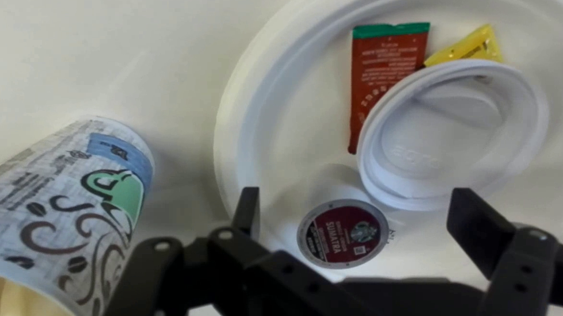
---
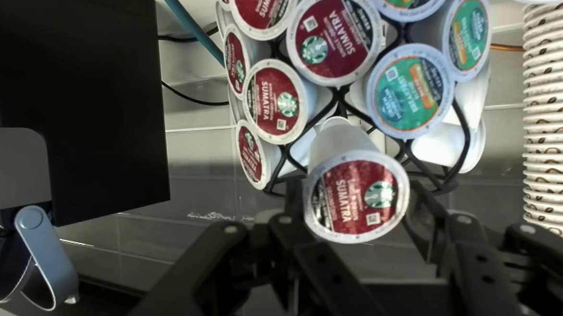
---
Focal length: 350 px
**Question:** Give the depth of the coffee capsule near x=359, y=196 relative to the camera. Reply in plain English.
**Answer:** The distance between the camera and the coffee capsule near x=359, y=196 comes out to 6 in.

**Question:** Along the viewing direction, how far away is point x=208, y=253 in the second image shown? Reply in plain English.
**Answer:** The camera is separated from point x=208, y=253 in the second image shown by 4 in.

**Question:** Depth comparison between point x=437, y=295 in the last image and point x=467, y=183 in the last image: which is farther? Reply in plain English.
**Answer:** From the camera's viewpoint, the farther of point x=437, y=295 in the last image and point x=467, y=183 in the last image is point x=467, y=183 in the last image.

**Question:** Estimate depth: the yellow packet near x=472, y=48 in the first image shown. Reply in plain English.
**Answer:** The distance from the camera to the yellow packet near x=472, y=48 in the first image shown is 7 in.

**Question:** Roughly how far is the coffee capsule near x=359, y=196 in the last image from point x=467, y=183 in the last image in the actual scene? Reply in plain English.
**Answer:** The direct distance between the coffee capsule near x=359, y=196 in the last image and point x=467, y=183 in the last image works out to 16 in.

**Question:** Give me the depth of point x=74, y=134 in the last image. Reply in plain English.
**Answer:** The estimated depth of point x=74, y=134 in the last image from the camera is 18 in.

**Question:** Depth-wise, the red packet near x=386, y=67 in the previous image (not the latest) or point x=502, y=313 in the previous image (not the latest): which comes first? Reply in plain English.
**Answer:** For the red packet near x=386, y=67 in the previous image (not the latest) versus point x=502, y=313 in the previous image (not the latest), closer to the camera is point x=502, y=313 in the previous image (not the latest).

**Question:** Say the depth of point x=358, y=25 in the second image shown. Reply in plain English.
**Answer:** The camera sees point x=358, y=25 in the second image shown at a depth of 7 in.

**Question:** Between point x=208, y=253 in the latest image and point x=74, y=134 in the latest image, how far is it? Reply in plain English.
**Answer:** distance from point x=74, y=134 in the latest image to point x=208, y=253 in the latest image is roughly 17 in

